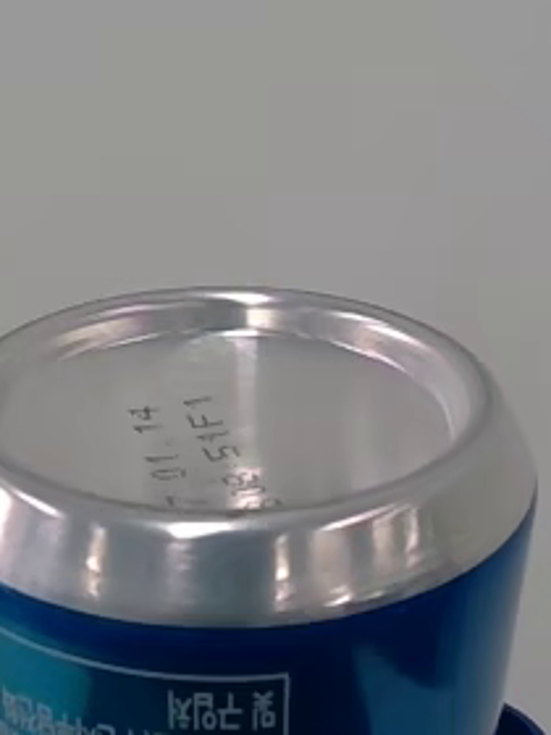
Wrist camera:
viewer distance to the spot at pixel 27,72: 10.3in.
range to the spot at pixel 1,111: 10.5in.
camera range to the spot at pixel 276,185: 10.2in.
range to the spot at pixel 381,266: 10.3in.
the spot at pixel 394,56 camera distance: 9.6in.
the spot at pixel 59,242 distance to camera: 10.8in.
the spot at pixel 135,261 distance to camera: 10.7in.
